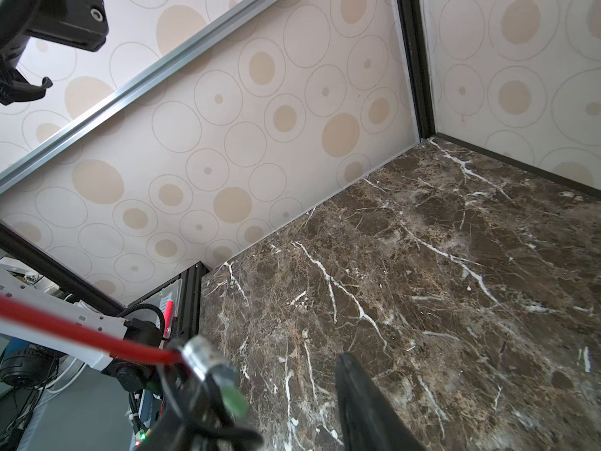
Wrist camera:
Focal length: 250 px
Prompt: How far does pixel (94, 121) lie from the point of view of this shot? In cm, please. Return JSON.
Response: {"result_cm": 47}

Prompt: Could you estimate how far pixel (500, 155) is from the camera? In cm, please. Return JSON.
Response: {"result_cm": 55}

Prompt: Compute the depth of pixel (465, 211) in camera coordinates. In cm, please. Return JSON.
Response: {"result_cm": 48}

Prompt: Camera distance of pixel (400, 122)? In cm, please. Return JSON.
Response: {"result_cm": 71}

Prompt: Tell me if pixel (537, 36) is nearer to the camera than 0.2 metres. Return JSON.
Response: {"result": false}

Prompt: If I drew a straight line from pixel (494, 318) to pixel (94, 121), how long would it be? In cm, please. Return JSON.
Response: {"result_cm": 74}

